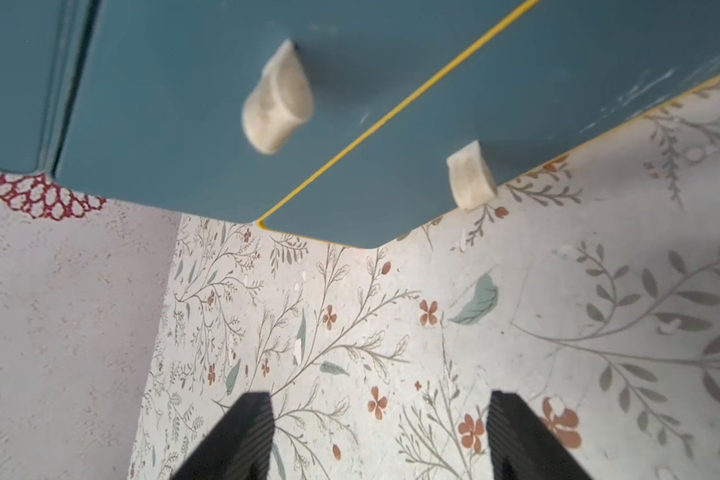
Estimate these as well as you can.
Estimate the distance between the camera and the cream handle at (277, 102).
a) 5.5 centimetres
b) 2.6 centimetres
c) 3.8 centimetres
d) 8.0 centimetres
d

how much do we translate the arm in the plane normal to the approach direction to target the cream handle at (277, 102)
a) 2.2 centimetres left and 6.9 centimetres down
b) 2.2 centimetres left and 6.9 centimetres up
c) 2.2 centimetres right and 6.9 centimetres down
d) 2.2 centimetres right and 6.9 centimetres up
b

